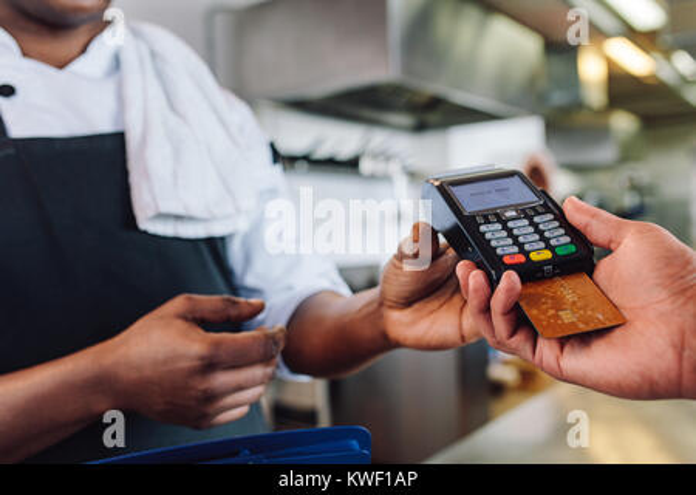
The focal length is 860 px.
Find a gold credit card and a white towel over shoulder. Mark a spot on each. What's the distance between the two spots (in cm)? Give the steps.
Gold credit card: at (568, 307), depth ≈ 57.4 cm
White towel over shoulder: at (186, 141), depth ≈ 80.0 cm
Gap in the image plane ≈ 32.8 cm
Depth gap = 80.0 − 57.4 = 22.6 cm
Straight-line distance = √(gap in the image plane² + depth gap²) = √(32.8² + 22.6²) = 39.8 cm
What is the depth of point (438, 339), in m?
0.691
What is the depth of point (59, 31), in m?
0.779
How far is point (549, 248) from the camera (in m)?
0.617
